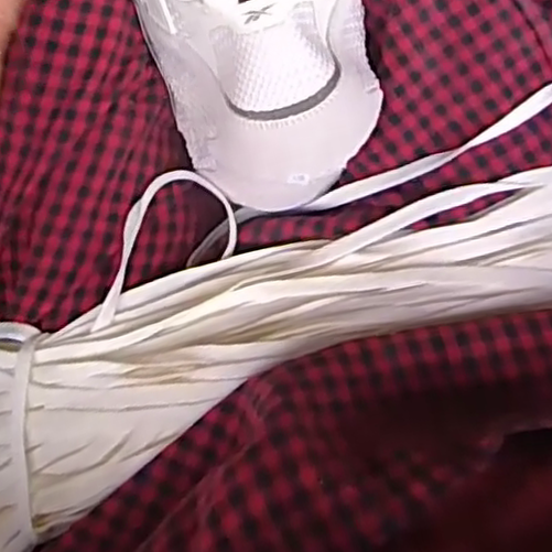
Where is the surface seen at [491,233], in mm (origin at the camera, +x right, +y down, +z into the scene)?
(103, -22, 358)

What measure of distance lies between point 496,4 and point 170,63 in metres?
0.158

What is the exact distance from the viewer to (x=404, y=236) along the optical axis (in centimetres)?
35.8

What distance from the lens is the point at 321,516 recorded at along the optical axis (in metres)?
0.260

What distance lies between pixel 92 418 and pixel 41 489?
4.1 cm

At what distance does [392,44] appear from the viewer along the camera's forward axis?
1.117 ft

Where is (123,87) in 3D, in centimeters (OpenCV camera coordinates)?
(-7.3, -9.0, 34.2)

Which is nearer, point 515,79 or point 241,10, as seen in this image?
point 241,10

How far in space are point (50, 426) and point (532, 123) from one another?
26.5 centimetres

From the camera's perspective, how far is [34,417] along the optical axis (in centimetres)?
35.5

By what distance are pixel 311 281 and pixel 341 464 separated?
0.336 feet

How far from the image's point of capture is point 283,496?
26.3cm

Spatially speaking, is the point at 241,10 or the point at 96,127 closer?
the point at 241,10

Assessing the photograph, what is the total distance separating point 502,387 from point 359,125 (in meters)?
0.124

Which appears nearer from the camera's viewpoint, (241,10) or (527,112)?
(241,10)

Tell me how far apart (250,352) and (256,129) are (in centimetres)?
9.6

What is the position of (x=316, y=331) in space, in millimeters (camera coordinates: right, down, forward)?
(18, 22, 335)

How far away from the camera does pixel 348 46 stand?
13.26 inches

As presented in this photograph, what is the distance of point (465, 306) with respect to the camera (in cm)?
33.9

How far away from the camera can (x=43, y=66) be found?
32.9 cm

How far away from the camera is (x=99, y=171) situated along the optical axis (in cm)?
34.7
